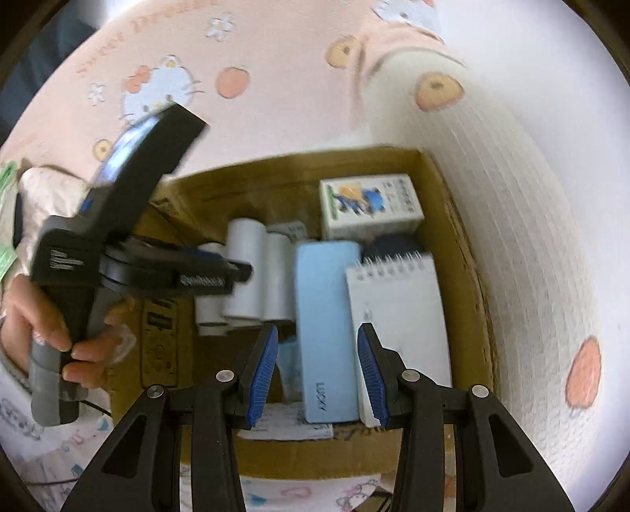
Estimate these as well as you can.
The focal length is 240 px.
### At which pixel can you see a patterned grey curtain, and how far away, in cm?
This photo doesn't show any patterned grey curtain.

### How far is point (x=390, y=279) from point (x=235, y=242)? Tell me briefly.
Point (x=235, y=242) lies at a distance from point (x=390, y=279) of about 16.2 cm.

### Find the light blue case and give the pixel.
(x=325, y=315)

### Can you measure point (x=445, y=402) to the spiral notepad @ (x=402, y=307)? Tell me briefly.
Point (x=445, y=402) and the spiral notepad @ (x=402, y=307) sit about 10.9 cm from each other.

